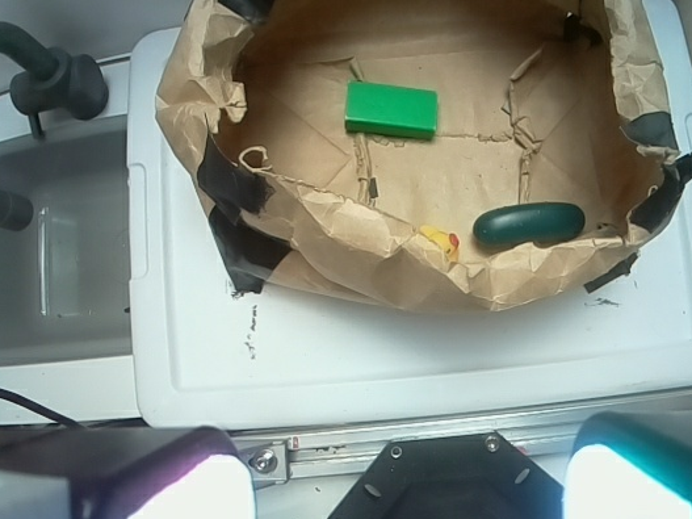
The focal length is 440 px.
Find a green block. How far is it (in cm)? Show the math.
Position in the image: (391, 111)
Edges: (345, 106), (438, 116)
Size in the image = √((438 - 345)² + (116 - 106)²) = 94 px
Actual size ≈ 6.4 cm
Depth = focal length × actual size / size in the image = 440 × 6.4 / 94 = 30.0 cm
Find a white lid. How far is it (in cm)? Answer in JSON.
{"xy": [430, 352], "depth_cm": 30.3}
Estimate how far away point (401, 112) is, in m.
0.296
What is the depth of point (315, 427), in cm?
30.5
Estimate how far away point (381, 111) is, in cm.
29.6
